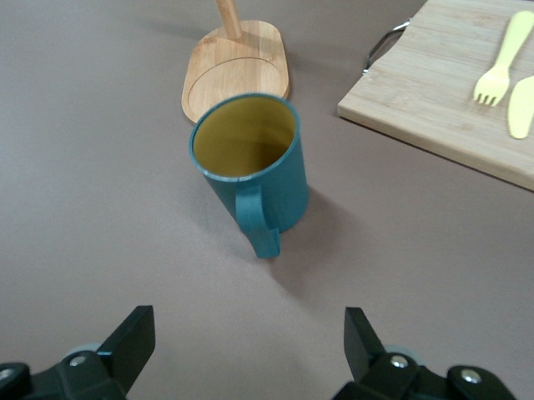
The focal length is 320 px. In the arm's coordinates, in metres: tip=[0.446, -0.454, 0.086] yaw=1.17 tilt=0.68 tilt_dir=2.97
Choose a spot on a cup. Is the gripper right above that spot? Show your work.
Cup: pixel (245, 149)
Spot straight below the gripper: (281, 353)
Gap right in the image ~ -0.018 m
Gap up in the image ~ 0.164 m
Image right, in the arm's axes = (cos(yaw), sin(yaw)) = (cos(1.17), sin(1.17)) = (0.390, 0.921)
Image up, in the arm's axes = (-sin(yaw), cos(yaw)) = (-0.921, 0.390)
Move = gap right * image right + gap up * image up = -0.018 * (0.390, 0.921) + 0.164 * (-0.921, 0.390) = (-0.158, 0.047) m
Target = tip + move = (0.446, -0.454) + (-0.158, 0.047) = (0.288, -0.407) m
Distance to move = sqrt((-0.158)**2 + 0.047**2) = 0.165 m
Lined up (within 0.02 m)? 0.165 >= 0.02, so no
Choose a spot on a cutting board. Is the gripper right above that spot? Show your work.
Cutting board: pixel (412, 97)
Spot straight below the gripper: (281, 353)
Gap right in the image ~ 0.147 m
Gap up in the image ~ 0.228 m
Image right, in the arm's axes = (cos(yaw), sin(yaw)) = (cos(1.17), sin(1.17)) = (0.390, 0.921)
Image up, in the arm's axes = (-sin(yaw), cos(yaw)) = (-0.921, 0.390)
Move = gap right * image right + gap up * image up = 0.147 * (0.390, 0.921) + 0.228 * (-0.921, 0.390) = (-0.153, 0.224) m
Target = tip + move = (0.446, -0.454) + (-0.153, 0.224) = (0.293, -0.230) m
Distance to move = sqrt((-0.153)**2 + 0.224**2) = 0.271 m
Lined up (within 0.02 m)? 0.271 >= 0.02, so no
